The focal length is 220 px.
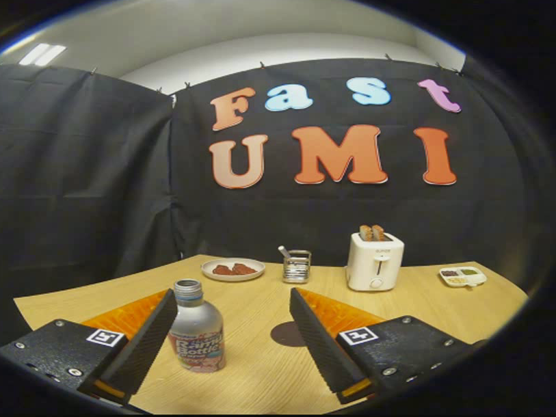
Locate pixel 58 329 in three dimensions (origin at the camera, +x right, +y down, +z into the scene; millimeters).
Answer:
(-83, 57, 42)

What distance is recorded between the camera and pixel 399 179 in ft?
2.521

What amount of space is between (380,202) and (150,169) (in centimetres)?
113.7

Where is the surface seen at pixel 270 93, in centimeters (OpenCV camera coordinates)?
(-0.4, -61.9, 92.8)

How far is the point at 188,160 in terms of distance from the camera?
3.720 feet

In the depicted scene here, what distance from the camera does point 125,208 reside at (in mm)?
940

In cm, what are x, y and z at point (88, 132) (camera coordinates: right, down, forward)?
(-87.0, -44.5, 72.5)

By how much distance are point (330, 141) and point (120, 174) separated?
1005 mm

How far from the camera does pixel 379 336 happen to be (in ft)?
0.228

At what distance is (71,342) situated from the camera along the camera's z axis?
0.130 feet

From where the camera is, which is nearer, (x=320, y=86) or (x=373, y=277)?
(x=373, y=277)

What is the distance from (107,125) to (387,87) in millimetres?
1332

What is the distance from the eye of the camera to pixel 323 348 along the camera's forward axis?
79mm

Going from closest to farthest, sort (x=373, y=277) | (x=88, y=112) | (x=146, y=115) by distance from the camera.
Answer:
1. (x=373, y=277)
2. (x=88, y=112)
3. (x=146, y=115)

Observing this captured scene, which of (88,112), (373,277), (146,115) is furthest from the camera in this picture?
(146,115)

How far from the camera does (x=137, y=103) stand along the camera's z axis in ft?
3.088

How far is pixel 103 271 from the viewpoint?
0.822 meters

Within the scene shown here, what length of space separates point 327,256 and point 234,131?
0.782 m

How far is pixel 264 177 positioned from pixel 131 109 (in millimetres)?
857

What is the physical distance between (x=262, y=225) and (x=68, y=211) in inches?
35.72

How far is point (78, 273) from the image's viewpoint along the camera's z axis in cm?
69.3

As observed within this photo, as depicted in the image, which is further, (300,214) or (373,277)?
(300,214)
